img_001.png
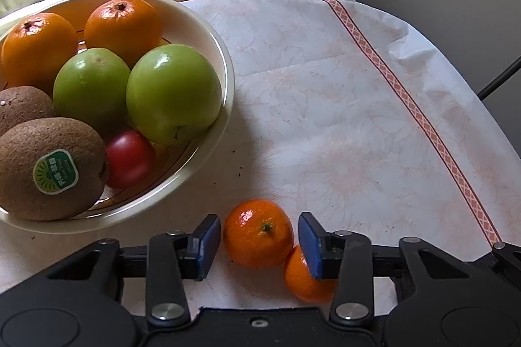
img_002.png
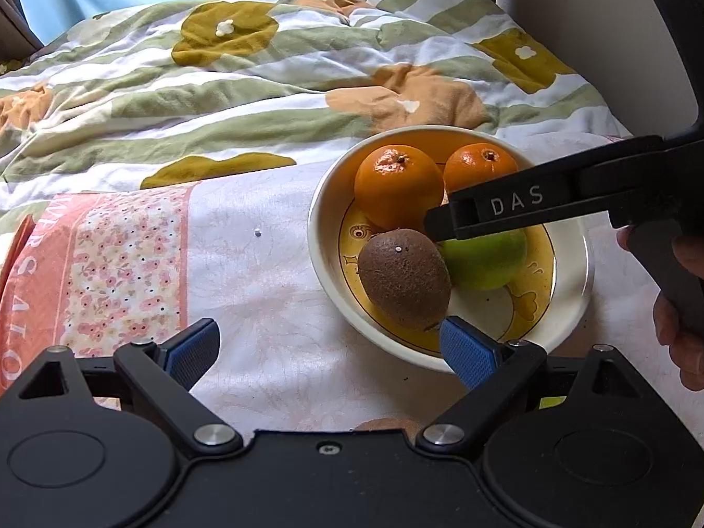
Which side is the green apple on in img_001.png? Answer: left
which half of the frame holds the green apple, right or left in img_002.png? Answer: right
